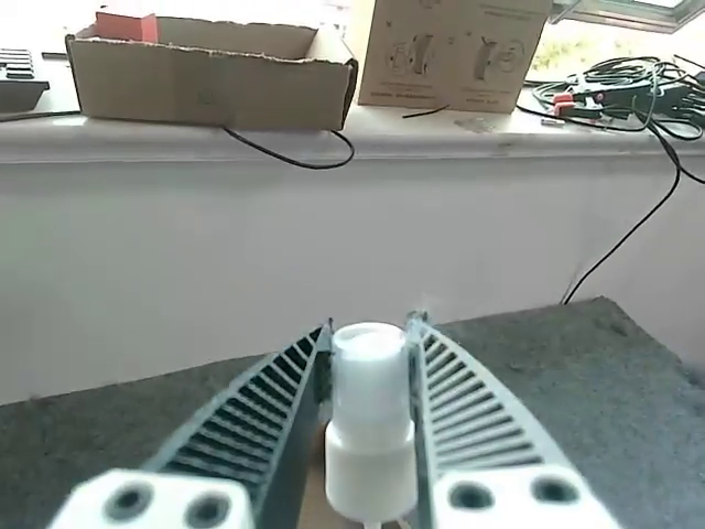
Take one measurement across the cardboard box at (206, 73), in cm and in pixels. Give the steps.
True span ≈ 18.3 cm
Edges: (72, 64), (355, 83)
Apparent span = √((355 - 72)² + (83 - 64)²) = 284 px
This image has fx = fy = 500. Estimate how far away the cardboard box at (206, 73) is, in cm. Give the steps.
Distance = focal length · true span / apparent span = 500 · 18.3 / 284 = 32.2 cm
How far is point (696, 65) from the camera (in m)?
0.695
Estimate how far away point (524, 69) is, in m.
0.515
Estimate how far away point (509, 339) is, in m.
0.635
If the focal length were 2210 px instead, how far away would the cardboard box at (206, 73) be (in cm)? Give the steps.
Distance = focal length · true span / apparent span = 2210 · 18.3 / 284 = 142.4 cm
